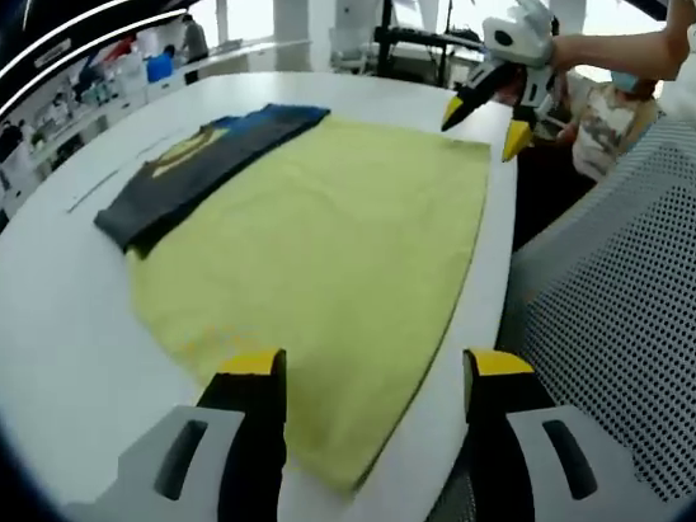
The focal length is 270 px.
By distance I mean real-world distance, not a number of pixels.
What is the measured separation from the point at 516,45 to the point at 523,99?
6.5 centimetres

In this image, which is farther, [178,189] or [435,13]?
[435,13]

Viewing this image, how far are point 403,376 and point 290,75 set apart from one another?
2.692ft

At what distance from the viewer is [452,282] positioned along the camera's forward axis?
16.9 centimetres

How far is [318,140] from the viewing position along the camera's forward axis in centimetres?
31.2

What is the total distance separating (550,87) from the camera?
0.183 meters

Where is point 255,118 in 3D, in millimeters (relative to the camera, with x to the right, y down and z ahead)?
(-152, -221, 370)

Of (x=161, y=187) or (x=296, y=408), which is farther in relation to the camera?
(x=161, y=187)

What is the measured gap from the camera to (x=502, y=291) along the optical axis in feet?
0.530

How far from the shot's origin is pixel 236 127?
1.158 feet

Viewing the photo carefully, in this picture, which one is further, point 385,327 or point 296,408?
point 385,327

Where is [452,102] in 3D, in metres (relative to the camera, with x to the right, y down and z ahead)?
(0.128, -0.197, 0.275)

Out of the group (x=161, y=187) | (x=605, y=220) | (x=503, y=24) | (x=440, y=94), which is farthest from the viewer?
(x=440, y=94)

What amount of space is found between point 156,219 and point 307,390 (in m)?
0.204

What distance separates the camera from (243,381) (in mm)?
86

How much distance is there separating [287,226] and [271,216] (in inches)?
0.82

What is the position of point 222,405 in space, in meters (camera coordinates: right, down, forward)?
(-0.041, 0.047, 0.071)

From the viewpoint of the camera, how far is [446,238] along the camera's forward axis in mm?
195

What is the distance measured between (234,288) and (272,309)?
33mm

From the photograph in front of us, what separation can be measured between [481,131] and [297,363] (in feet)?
1.313

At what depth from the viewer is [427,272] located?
0.575ft

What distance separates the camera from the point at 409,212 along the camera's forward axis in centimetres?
21.6

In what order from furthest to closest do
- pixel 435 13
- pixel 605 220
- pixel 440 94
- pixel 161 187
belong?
1. pixel 435 13
2. pixel 440 94
3. pixel 161 187
4. pixel 605 220
